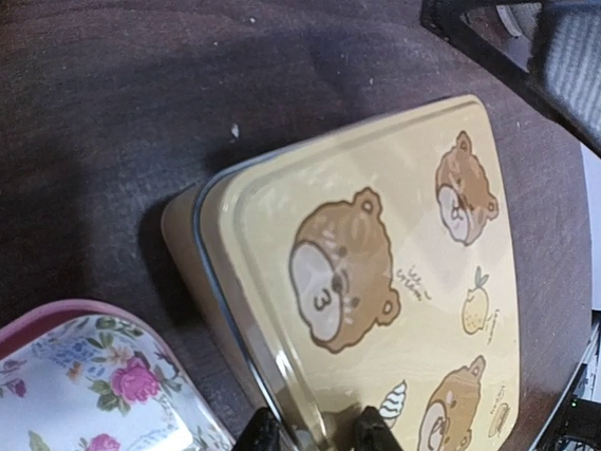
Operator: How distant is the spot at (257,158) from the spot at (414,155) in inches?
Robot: 1.9
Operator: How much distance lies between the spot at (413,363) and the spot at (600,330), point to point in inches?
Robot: 26.6
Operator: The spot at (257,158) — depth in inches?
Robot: 3.1
